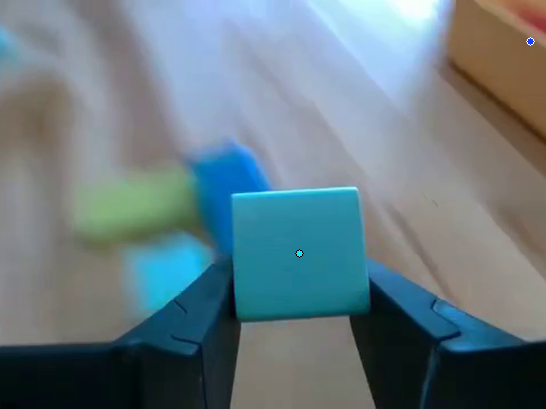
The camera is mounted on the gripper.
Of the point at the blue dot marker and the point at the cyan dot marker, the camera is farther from the point at the blue dot marker.
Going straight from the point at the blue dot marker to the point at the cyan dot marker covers 19.4 cm.
